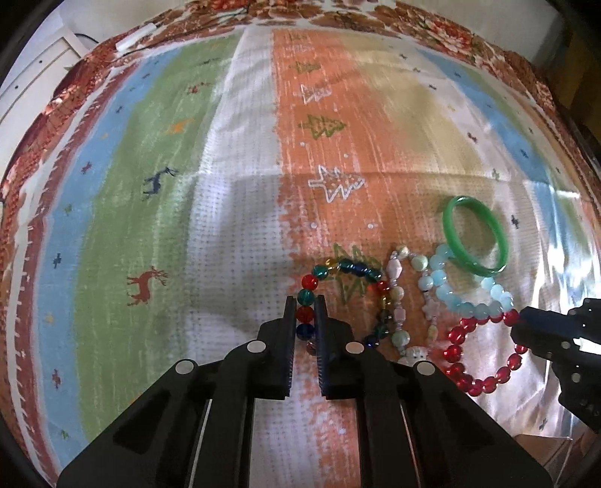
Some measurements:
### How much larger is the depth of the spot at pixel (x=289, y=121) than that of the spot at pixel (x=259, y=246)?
About 48 millimetres further away.

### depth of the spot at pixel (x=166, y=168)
163 millimetres.

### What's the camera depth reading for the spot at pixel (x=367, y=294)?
137 millimetres, roughly.

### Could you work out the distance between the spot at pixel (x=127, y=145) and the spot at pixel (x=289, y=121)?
Best guess: 178 millimetres.

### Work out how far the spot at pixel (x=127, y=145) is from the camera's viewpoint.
I'd estimate 176 millimetres.

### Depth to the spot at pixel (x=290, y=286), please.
135 millimetres or so.

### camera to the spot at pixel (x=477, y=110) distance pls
About 240 millimetres from the camera.

